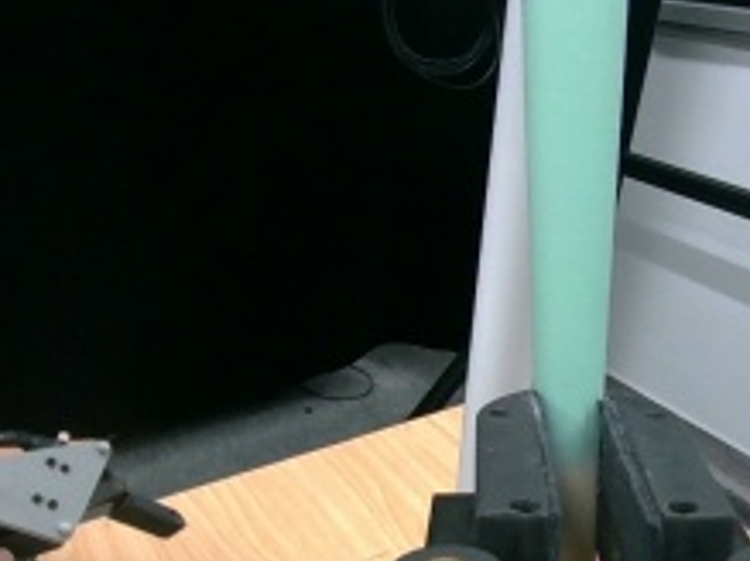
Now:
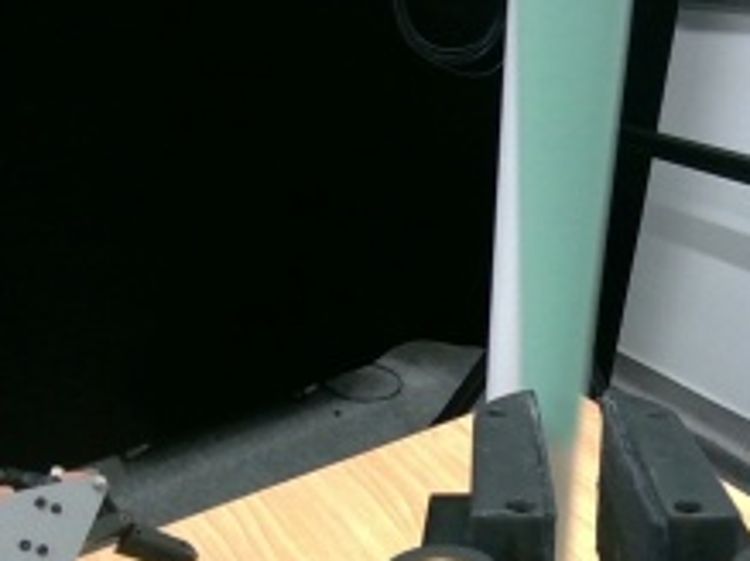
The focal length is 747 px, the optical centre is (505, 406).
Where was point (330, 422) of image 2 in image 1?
[301, 419]
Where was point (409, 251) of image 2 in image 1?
[386, 254]
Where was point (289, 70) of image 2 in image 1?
[277, 71]
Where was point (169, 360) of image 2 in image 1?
[143, 350]
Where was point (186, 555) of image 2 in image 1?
[175, 524]
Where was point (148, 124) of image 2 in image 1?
[136, 117]
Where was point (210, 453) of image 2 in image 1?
[180, 444]
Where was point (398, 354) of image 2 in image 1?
[373, 355]
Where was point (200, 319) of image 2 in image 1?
[176, 311]
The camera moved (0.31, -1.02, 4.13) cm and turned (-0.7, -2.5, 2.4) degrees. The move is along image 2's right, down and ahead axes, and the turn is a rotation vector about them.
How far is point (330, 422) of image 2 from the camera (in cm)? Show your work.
Same point in image 1: (301, 419)
Lens distortion: small
Corrected for the turn = (301, 419) rotated by (0.7, 2.5, -2.4) degrees = (336, 418)
Shift in x = 336 - 330 = 6 px, too small to triangulate
Depth by eye ≈ 173.3 cm
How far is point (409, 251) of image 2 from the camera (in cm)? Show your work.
Same point in image 1: (386, 254)
Lens distortion: small
Corrected for the turn = (386, 254) rotated by (0.7, 2.5, -2.4) degrees = (413, 250)
Shift in x = 413 - 409 = 4 px, too small to triangulate
Depth by eye ≈ 173.2 cm
